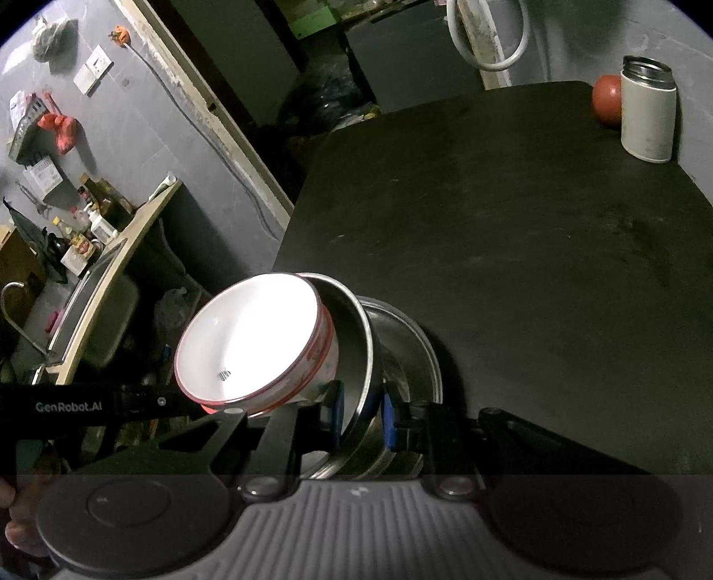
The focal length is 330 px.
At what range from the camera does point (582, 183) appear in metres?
0.26

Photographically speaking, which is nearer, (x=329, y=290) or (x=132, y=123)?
(x=329, y=290)

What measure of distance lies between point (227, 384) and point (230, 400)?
0.01 metres

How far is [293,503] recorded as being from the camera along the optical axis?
51mm

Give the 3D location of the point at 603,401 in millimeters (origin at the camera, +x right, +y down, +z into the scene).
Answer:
(150, 56, 160)

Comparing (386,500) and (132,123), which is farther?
(132,123)

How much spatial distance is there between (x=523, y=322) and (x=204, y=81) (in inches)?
39.42

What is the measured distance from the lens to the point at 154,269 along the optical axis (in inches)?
41.54

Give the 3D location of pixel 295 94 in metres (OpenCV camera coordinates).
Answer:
(-0.373, -1.211, 1.545)

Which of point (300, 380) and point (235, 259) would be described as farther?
point (235, 259)

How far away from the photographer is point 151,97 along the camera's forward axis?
66.6 centimetres

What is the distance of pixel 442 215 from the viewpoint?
308 millimetres

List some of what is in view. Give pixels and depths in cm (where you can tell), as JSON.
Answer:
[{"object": "red ball", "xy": [606, 98], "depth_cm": 24.9}, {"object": "white canister", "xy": [645, 116]}, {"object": "dark table", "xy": [534, 249], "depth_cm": 24.3}]

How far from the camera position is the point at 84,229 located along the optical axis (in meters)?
0.94

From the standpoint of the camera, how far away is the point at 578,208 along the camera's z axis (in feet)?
0.80

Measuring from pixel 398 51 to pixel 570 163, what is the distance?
91.0cm

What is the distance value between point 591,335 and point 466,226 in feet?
0.49

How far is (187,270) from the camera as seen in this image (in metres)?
1.17
